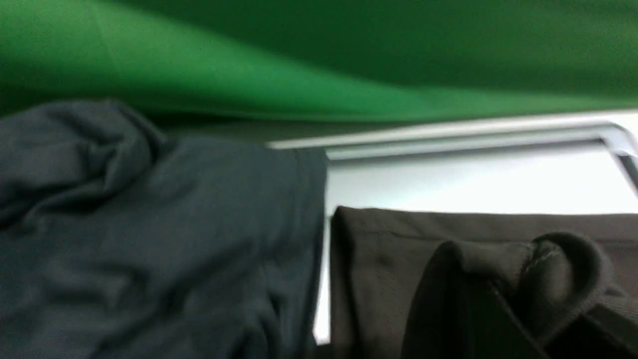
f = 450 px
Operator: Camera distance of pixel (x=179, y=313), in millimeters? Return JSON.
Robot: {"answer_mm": 151}
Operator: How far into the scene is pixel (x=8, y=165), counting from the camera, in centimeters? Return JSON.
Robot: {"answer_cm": 15.7}
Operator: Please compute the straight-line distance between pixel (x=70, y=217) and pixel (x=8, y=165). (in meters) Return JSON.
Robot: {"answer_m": 0.027}
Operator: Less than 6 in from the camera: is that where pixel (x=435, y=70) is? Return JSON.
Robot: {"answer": false}
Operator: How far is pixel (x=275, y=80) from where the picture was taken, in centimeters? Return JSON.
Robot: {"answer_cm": 21.1}
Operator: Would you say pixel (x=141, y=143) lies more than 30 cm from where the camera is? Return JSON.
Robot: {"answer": false}
